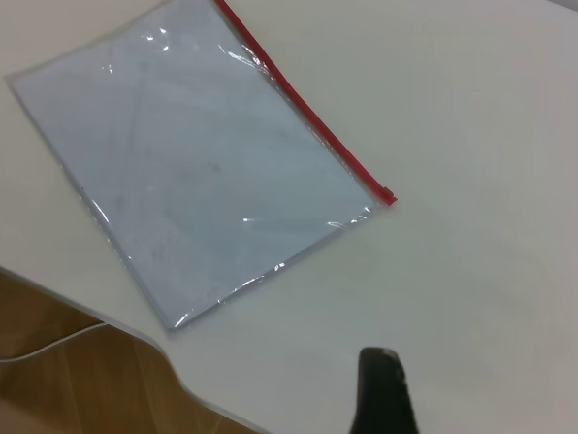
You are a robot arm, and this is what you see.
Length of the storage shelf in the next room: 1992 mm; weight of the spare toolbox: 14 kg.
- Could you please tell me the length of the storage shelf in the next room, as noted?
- The storage shelf in the next room is noted as 1992 mm long.
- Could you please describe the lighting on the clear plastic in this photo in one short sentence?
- The light is fairly even, with small bright reflections on the shiny plastic.
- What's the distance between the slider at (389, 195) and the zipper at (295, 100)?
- 0.138 m.
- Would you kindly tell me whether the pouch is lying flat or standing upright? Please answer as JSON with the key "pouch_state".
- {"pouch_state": "lying flat"}
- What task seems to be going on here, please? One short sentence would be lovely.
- The gripper seems to be getting ready to handle the zip pouch on the table, though it isn't touching it yet.
